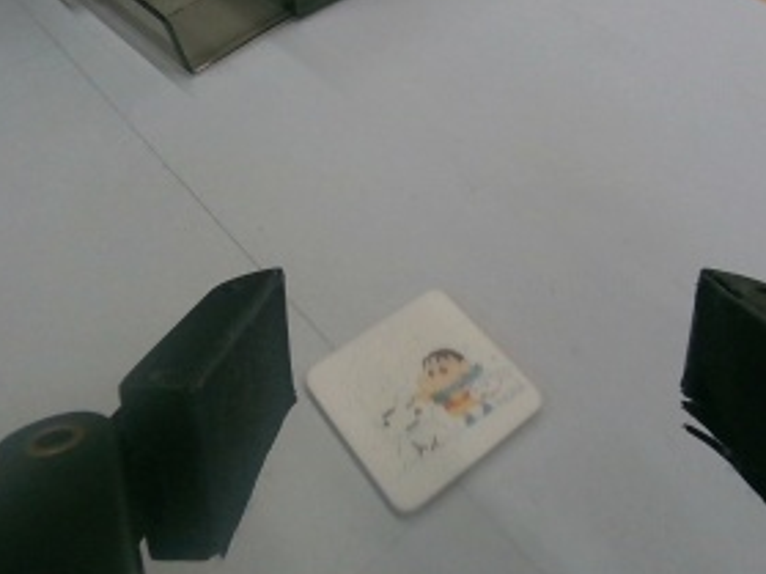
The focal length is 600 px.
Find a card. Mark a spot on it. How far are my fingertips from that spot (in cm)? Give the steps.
Where the fingertips would meet: pixel (482, 308), depth: about 11.2 cm
Card: pixel (421, 394), depth: about 19.1 cm
Ahead = object depth - fingertip depth = 19.1 - 11.2 = 7.9 cm
Right of the fingertips: about -1.3 cm
Down from the fingertips: about 3.2 cm
Distance = sqrt(ahead^2 + right^2 + down^2) = sqrt(7.9^2 + (-1.3)^2 + 3.2^2) = 8.6 cm
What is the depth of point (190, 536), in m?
0.071
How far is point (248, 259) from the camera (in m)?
0.229
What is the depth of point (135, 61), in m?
0.299
